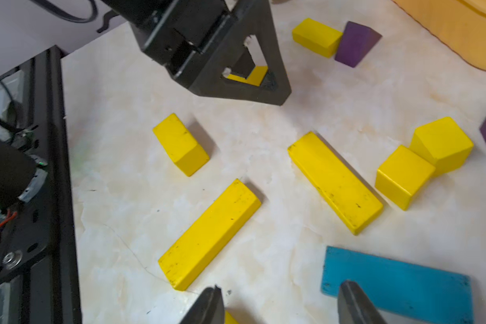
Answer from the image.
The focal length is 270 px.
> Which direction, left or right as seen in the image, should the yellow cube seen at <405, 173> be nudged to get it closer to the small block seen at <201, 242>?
Left.
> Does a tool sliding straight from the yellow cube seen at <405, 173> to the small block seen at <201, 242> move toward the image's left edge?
Yes.
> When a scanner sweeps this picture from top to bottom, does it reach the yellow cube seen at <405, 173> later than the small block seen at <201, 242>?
No.
